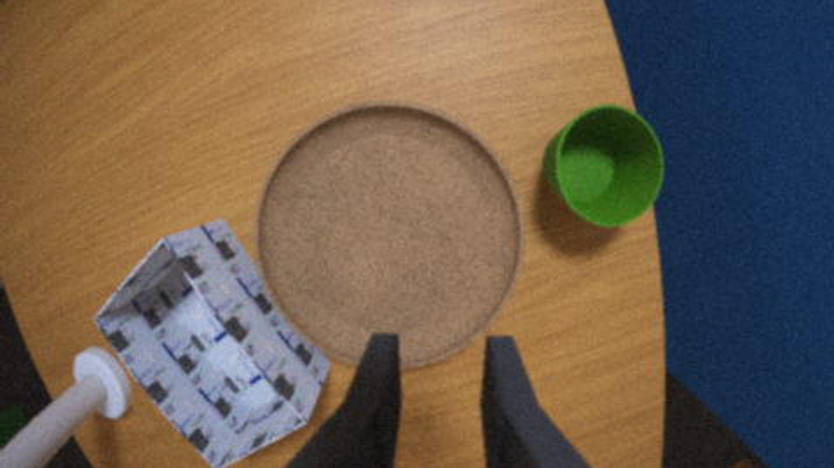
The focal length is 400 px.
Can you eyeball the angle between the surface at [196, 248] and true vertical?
Approx. 0 deg.
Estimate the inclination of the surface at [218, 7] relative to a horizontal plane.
Approx. 0 deg.
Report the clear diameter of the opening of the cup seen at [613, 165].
Approx. 3 inches.
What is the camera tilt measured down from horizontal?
Approx. 80 deg.
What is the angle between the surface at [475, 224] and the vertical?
Approx. 90 deg.
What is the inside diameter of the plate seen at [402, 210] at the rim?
Approx. 8 inches.
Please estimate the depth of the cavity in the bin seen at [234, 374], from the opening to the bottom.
Approx. 4 inches.
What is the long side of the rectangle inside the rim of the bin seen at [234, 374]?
Approx. 6 inches.
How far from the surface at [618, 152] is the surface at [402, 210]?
Approx. 7 inches.
